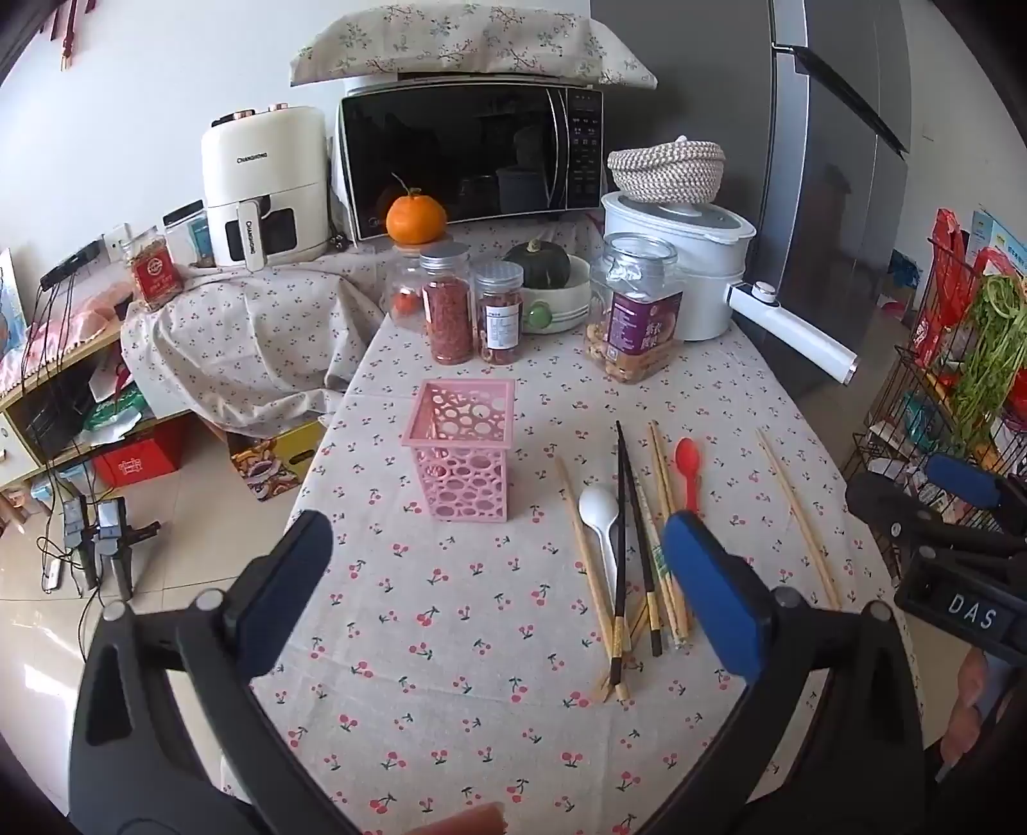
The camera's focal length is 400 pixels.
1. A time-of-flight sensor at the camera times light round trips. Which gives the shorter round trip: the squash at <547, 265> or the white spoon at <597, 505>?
the white spoon
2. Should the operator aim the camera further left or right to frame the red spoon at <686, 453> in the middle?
right
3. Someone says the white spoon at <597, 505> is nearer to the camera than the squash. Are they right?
yes
